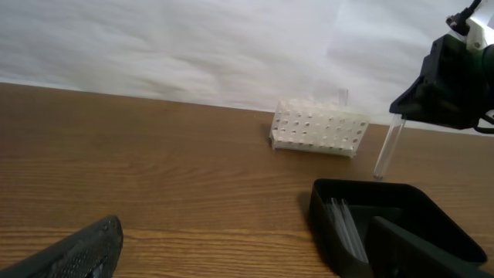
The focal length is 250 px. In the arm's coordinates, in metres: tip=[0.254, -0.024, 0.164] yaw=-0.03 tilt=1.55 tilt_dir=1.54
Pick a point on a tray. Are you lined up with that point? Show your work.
Tray: at (386, 196)
Where the gripper would land, going straight down: below the image
Error right in the image: about 0.237 m
Error up in the image: about 0.245 m
Image right, in the arm's axes = (cos(yaw), sin(yaw)) = (cos(-0.03), sin(-0.03)) = (1.000, -0.030)
Image up, in the arm's axes = (-sin(yaw), cos(yaw)) = (0.030, 1.000)
Move = error right * image right + error up * image up = 0.237 * (1.000, -0.030) + 0.245 * (0.030, 1.000) = (0.244, 0.238) m
Target = tip + move = (0.254, -0.024) + (0.244, 0.238) = (0.498, 0.214) m
Length of the move = sqrt(0.244^2 + 0.238^2) = 0.341 m
Lined up (within 0.02 m)? 0.341 >= 0.02, so no
